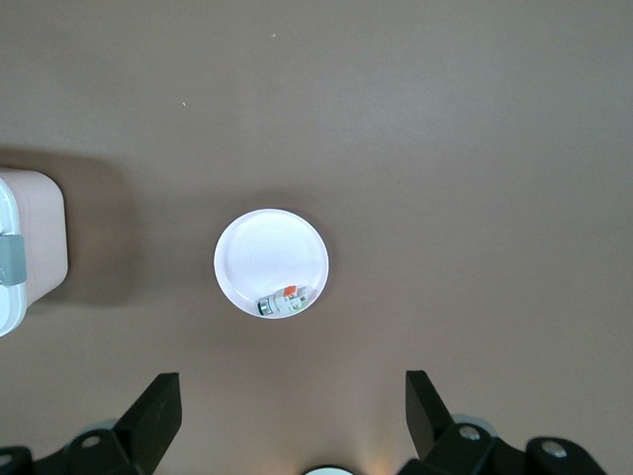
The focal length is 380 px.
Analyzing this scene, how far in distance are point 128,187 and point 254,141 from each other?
0.219 m

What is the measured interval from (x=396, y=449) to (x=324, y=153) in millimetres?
558

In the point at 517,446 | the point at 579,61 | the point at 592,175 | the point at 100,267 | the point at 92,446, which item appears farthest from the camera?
the point at 517,446

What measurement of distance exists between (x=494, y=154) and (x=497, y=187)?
5.1cm

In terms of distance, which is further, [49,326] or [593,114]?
[49,326]

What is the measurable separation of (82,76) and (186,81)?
158 millimetres

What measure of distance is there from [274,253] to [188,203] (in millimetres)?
160

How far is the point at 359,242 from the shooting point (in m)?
0.623

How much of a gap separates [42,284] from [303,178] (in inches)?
16.50

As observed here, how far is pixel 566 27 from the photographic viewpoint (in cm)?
54.0

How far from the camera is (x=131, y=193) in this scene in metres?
0.612

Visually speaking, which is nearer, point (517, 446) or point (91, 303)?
point (91, 303)

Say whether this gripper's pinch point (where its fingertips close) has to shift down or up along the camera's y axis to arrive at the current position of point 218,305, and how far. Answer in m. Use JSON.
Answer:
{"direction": "down", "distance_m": 0.053}

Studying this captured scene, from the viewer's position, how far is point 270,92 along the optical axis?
57.2 centimetres

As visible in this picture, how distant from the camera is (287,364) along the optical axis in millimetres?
677

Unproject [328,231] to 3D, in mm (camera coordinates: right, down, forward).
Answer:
(16, -13, 619)

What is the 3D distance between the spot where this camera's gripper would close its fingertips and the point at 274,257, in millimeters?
469

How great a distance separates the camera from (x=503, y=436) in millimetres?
703

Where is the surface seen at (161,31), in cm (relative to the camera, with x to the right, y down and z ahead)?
(-23.0, -30.4, 55.5)

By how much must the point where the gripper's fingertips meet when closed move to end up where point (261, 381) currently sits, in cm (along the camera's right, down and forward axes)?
(-9.2, 19.6, 52.2)

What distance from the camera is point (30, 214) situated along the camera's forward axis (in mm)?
518

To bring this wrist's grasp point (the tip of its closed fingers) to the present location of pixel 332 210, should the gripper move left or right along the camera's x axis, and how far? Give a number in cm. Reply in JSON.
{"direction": "right", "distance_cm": 3.3}

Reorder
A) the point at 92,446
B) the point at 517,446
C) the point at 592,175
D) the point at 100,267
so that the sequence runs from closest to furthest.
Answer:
1. the point at 92,446
2. the point at 592,175
3. the point at 100,267
4. the point at 517,446

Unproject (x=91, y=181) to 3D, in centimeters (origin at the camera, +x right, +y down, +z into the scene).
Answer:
(-36.4, -9.2, 60.9)

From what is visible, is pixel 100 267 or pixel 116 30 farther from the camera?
pixel 100 267

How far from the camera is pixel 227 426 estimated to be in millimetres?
710

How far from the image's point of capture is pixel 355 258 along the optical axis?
629 mm
